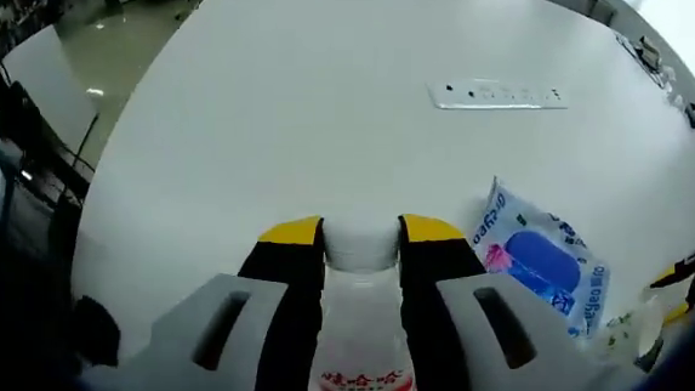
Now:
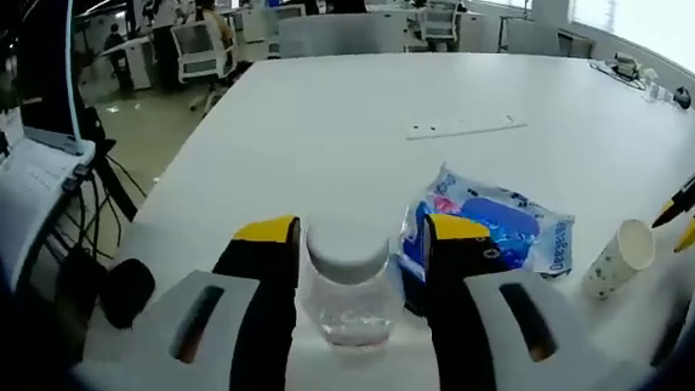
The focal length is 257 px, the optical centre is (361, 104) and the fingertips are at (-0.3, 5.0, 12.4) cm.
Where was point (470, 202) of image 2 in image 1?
[516, 236]
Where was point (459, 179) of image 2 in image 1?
[509, 199]
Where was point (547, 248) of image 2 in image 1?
[581, 305]
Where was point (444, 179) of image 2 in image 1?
[495, 201]
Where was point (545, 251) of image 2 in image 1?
[578, 309]
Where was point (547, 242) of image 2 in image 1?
[582, 296]
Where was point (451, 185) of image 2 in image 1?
[501, 209]
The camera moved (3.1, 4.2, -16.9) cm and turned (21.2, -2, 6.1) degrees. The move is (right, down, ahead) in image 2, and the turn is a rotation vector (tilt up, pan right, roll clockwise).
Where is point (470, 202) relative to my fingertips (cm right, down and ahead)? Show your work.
In image 1: (516, 236)
Lens distortion: too large to triangulate
Depth ≈ 29.5 cm
Right of the camera ≈ 14.0 cm
Down from the camera ≈ 12.7 cm
From the fingertips = (right, down, depth) - fingertips = (14.0, 12.7, 29.5) - (-0.3, 5.0, 12.4) = (14.3, 7.7, 17.1) cm
Between the fingers? no
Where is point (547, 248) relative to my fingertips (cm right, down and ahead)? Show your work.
In image 1: (581, 305)
Lens distortion: too large to triangulate
Depth ≈ 20.4 cm
Right of the camera ≈ 21.6 cm
Down from the camera ≈ 16.8 cm
From the fingertips = (right, down, depth) - fingertips = (21.6, 16.8, 20.4) - (-0.3, 5.0, 12.4) = (21.9, 11.8, 8.0) cm
Between the fingers? no
